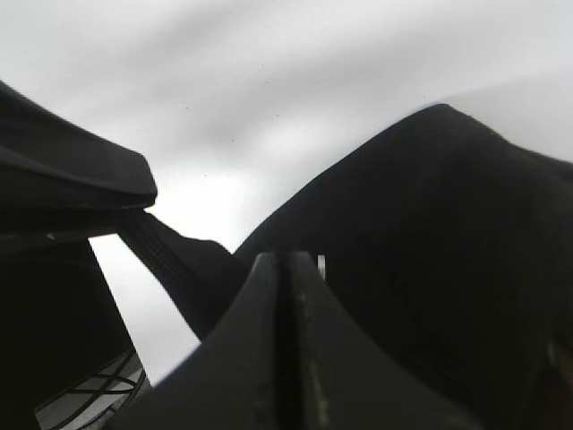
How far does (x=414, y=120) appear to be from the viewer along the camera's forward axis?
0.25 m

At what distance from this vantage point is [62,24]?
0.27m

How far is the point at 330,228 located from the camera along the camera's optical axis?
0.25m

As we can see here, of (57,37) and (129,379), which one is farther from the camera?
(129,379)

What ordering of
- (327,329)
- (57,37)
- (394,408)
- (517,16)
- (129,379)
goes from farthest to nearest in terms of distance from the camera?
(129,379), (57,37), (517,16), (327,329), (394,408)

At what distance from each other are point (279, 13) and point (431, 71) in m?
0.09

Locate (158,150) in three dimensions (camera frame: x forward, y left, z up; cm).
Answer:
(27.6, 8.1, 3.0)

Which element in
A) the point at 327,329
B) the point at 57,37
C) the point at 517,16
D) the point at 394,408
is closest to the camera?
the point at 394,408

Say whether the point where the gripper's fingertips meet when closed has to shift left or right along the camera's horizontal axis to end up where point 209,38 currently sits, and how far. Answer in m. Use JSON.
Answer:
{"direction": "left", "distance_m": 0.045}

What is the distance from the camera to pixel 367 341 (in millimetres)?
78

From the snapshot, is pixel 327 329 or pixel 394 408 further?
pixel 327 329

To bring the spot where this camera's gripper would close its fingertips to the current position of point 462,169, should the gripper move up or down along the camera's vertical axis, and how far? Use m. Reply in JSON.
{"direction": "up", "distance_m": 0.041}

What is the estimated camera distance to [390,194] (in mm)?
245

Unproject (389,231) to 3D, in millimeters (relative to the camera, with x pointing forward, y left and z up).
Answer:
(241, -55, -18)

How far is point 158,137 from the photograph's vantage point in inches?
10.83

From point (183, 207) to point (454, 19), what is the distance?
0.19 m

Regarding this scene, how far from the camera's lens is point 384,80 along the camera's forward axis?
0.25 meters

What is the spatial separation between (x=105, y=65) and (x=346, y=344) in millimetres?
256

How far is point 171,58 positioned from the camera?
26.6 centimetres

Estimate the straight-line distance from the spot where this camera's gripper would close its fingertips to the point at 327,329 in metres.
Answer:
0.04

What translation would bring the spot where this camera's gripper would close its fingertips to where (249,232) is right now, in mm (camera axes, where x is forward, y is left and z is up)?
(155, 23, 4)

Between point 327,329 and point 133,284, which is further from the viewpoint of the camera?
point 133,284

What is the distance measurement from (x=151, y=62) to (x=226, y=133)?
0.06 meters

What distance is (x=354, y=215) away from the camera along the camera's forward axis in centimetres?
25.0

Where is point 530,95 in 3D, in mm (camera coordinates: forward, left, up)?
(239, -131, 56)

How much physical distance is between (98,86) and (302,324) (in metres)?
0.25

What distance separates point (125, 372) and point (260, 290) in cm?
58.7
